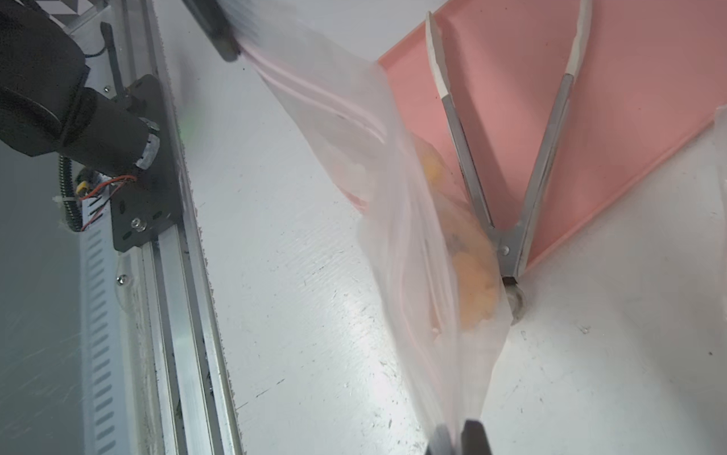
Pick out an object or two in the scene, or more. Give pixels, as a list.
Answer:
- clear resealable bag (391, 169)

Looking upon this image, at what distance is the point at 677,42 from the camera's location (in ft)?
0.794

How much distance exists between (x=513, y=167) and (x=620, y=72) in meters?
0.103

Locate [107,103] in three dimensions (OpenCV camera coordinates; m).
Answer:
(-0.228, -0.105, 0.395)

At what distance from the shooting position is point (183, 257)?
1.226ft

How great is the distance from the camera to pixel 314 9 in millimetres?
422

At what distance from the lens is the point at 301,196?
0.340 m

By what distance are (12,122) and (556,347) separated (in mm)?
428

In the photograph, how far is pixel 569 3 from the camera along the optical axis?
0.292 meters

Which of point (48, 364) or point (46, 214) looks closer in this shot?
point (48, 364)

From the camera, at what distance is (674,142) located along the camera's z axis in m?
0.221

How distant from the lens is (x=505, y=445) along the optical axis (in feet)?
0.684

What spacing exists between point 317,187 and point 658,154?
25.6 cm

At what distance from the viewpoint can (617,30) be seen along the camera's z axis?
0.265 m

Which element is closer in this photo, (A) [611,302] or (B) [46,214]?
(A) [611,302]

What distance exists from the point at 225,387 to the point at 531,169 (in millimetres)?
272

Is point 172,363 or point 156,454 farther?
point 172,363

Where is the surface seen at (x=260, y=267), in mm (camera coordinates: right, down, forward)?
(-80, 31, 332)
